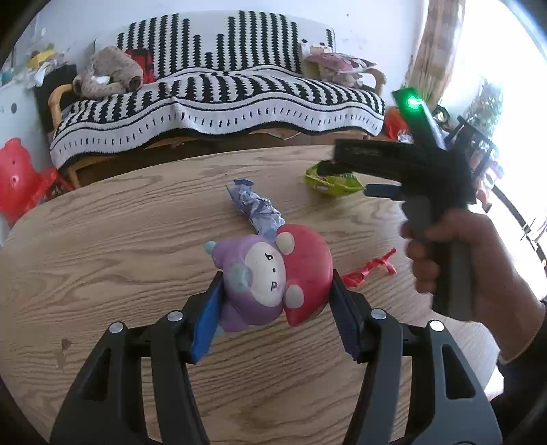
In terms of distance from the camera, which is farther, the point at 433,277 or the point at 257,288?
the point at 433,277

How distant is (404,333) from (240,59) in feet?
4.479

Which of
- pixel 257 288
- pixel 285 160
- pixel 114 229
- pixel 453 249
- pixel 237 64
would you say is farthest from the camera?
pixel 237 64

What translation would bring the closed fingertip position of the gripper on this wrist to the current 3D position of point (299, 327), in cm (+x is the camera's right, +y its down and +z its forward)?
(2.3, 6.1, 4.3)

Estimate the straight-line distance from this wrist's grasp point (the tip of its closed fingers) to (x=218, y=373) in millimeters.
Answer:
102

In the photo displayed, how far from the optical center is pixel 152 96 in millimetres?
591

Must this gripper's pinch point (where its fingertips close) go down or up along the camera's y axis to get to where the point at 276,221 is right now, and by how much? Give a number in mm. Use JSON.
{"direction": "up", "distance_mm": 35}

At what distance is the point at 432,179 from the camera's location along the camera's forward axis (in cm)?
12.8

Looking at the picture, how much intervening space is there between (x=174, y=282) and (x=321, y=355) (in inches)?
6.17

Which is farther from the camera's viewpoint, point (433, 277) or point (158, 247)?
point (158, 247)

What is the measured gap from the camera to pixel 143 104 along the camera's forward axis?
1.892ft

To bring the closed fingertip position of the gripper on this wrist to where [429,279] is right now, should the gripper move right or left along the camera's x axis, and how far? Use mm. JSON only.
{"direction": "right", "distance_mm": 135}

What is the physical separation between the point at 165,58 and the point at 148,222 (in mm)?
1179

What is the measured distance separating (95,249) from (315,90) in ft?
3.124

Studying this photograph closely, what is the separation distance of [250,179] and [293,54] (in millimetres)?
1256

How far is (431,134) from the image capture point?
129mm

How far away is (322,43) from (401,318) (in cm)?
159.5

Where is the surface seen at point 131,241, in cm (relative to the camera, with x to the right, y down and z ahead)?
(-17.4, 2.3, 21.2)

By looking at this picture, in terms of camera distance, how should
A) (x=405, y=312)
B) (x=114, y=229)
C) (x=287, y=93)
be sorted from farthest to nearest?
(x=287, y=93) → (x=114, y=229) → (x=405, y=312)

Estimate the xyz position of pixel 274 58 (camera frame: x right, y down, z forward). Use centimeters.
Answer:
(0.1, -101.1, 101.5)

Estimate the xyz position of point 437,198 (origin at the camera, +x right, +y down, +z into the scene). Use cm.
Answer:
(13.9, -2.0, 13.8)

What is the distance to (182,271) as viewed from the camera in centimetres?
19.7

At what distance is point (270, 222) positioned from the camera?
230mm

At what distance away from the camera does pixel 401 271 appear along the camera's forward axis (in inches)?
8.89

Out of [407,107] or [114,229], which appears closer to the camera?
[407,107]

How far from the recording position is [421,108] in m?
0.136

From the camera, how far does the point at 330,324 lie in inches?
6.99
